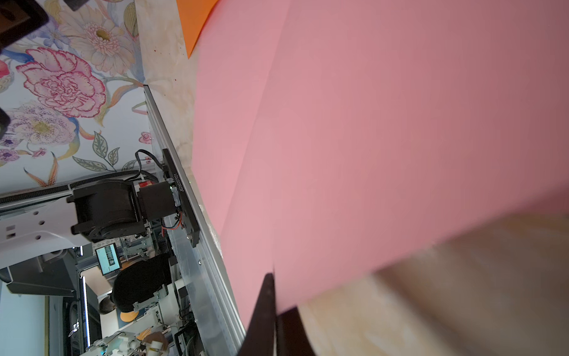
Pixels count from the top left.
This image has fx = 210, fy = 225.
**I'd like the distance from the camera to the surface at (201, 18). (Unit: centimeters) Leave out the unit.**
15.1

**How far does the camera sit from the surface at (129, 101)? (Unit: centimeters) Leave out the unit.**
52.6

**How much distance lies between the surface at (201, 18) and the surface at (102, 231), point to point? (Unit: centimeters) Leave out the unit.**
32.2

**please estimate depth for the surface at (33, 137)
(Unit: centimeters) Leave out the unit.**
45.8

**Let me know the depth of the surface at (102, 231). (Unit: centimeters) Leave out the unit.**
30.5

